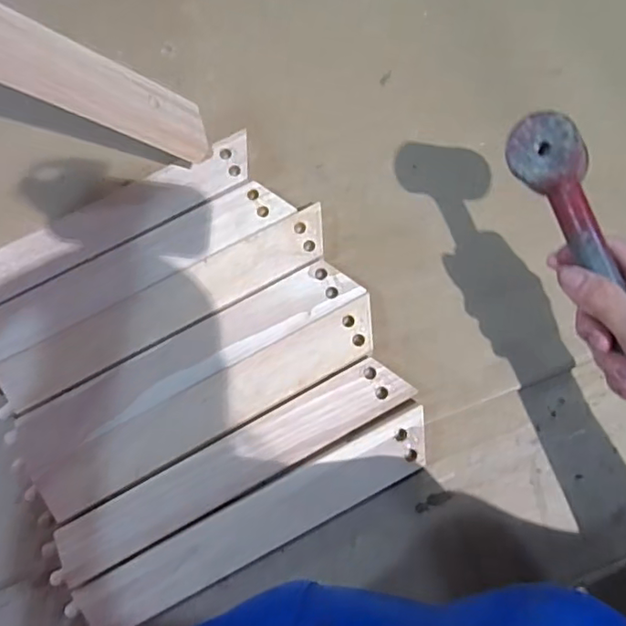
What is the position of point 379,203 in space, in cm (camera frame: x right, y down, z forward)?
(5.9, -9.5, 50.1)

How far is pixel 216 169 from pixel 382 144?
0.481 ft

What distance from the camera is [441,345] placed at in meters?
0.471

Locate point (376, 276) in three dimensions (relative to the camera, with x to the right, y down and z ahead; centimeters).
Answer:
(5.5, -3.1, 49.1)

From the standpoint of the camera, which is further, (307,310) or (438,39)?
(438,39)

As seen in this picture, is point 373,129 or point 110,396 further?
point 373,129

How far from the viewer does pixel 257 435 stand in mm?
445

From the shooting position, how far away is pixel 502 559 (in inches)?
17.13

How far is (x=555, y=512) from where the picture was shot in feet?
1.451

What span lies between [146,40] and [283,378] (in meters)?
0.334

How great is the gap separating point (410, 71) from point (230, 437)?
0.357 meters

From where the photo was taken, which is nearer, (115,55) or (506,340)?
(506,340)

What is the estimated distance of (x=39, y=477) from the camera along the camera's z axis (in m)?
0.453

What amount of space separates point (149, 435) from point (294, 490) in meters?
0.117

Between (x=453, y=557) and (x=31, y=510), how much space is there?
31.7cm

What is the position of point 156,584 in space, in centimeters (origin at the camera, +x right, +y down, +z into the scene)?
(-11.1, 19.4, 42.9)

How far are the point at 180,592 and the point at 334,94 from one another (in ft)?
1.403

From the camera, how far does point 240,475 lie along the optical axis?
0.443m

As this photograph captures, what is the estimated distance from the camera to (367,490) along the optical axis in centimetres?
44.4

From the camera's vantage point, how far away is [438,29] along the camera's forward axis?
20.74 inches

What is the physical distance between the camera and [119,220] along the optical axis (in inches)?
19.58
